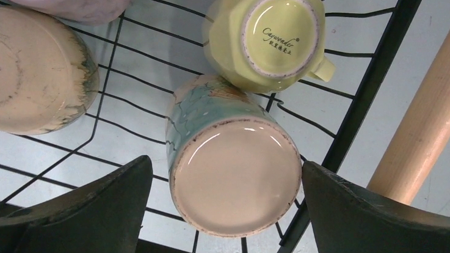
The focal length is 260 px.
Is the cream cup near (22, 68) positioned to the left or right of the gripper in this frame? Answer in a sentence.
For alignment with the cream cup near (22, 68), the direction of travel is left.

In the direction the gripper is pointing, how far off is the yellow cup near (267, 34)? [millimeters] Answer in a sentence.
The gripper's remaining advance to be level with the yellow cup near (267, 34) is 60 mm.

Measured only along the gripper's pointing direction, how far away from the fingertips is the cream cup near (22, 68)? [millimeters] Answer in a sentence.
Projected onto the approach axis, the distance from the fingertips to the cream cup near (22, 68) comes to 72 mm.

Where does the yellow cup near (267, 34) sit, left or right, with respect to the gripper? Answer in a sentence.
Compared with the jaws, the yellow cup near (267, 34) is off to the right.

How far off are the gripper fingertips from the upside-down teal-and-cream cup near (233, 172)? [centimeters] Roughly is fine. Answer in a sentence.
The gap from the gripper tips to the upside-down teal-and-cream cup near (233, 172) is around 1 cm.

